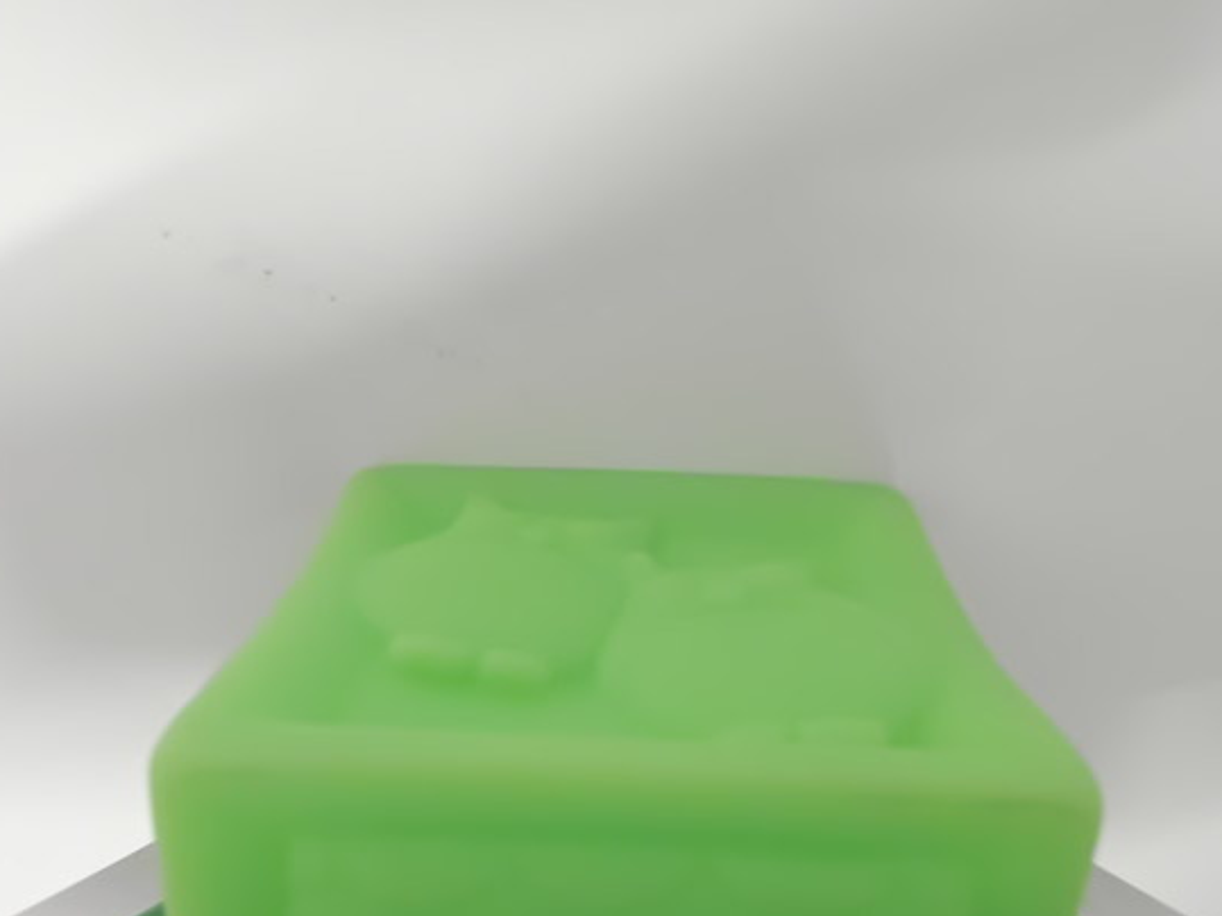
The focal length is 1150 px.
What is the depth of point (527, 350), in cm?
10.8
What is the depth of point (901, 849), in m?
0.070
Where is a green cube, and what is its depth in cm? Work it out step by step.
Location: (572, 742)
Endpoints: (164, 741), (1064, 741)
Size in the image = 1064 − 164 = 900 px
Actual size ≈ 5.5 cm
Depth = focal length × actual size / size in the image = 1150 × 5.5 / 900 = 7.0 cm
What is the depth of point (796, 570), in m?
0.091
